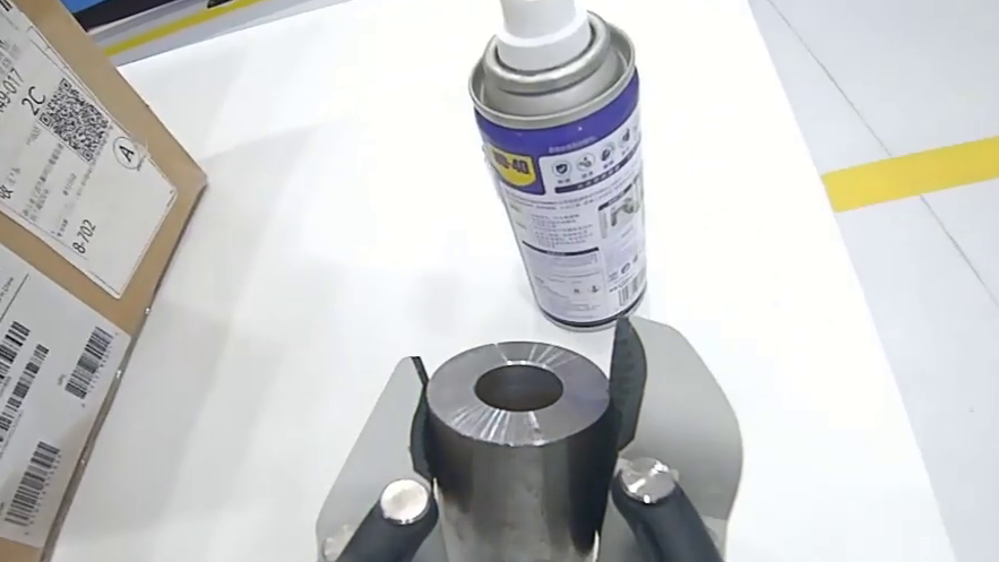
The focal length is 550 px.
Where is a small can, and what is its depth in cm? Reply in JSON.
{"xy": [554, 83], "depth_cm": 12.9}
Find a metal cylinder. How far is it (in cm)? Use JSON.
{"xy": [519, 435], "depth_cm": 9.4}
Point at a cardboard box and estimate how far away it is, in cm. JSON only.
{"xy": [11, 202], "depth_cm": 20.2}
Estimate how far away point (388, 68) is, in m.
0.33
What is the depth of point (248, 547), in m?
0.19
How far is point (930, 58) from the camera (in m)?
1.08
